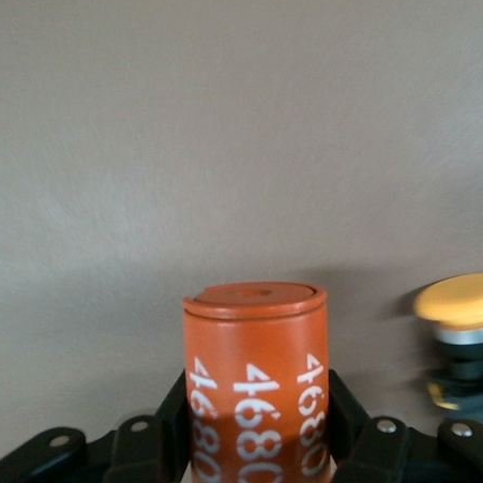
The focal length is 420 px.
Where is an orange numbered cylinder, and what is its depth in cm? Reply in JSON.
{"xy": [256, 348], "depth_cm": 10.8}
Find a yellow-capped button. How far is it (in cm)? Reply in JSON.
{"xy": [470, 301], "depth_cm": 15.7}
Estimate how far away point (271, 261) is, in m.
0.186
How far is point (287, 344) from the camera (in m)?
0.111
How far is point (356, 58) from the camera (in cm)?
17.6
